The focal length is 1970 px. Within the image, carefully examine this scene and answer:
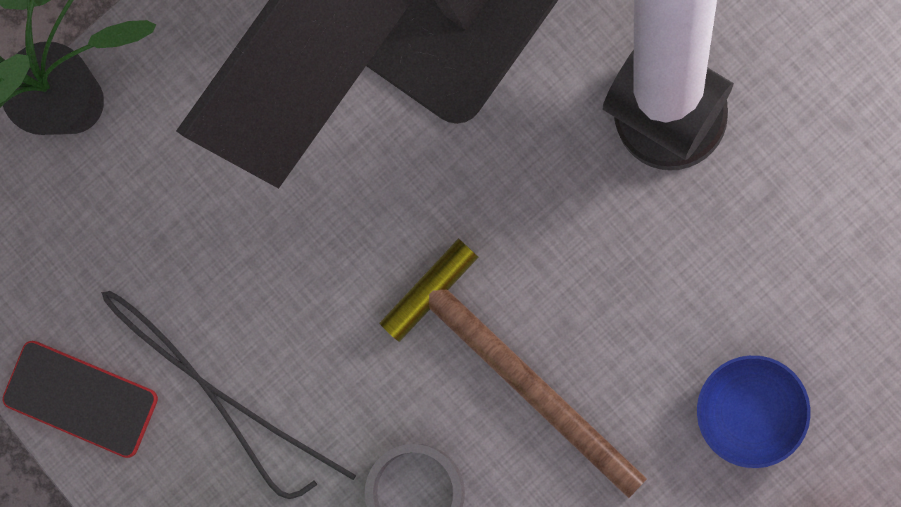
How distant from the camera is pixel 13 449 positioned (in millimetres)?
2670

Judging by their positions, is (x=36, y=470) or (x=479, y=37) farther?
(x=36, y=470)

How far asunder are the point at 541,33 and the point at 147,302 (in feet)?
1.517

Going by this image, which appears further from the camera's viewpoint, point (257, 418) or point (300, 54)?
point (257, 418)

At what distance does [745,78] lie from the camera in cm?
185.9

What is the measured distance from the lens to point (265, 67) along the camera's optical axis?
1529mm

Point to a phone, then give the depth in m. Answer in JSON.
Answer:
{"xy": [79, 398], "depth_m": 1.913}

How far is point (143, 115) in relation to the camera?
193.9 centimetres

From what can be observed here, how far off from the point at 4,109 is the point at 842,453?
2.784 feet

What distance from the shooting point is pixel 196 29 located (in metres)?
1.940

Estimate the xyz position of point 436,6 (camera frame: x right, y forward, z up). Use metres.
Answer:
(-0.014, 1.897, 0.237)

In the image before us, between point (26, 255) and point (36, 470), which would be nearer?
point (26, 255)

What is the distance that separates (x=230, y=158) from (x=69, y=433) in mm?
449

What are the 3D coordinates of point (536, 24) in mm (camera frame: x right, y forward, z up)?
(82, 1882, 218)

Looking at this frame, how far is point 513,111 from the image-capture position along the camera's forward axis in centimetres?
188.7

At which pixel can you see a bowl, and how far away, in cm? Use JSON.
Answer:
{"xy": [753, 411], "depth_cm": 182.6}

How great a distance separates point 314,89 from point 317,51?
0.204 feet

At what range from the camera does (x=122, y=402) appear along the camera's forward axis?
1907 millimetres

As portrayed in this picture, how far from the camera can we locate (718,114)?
178.7 centimetres
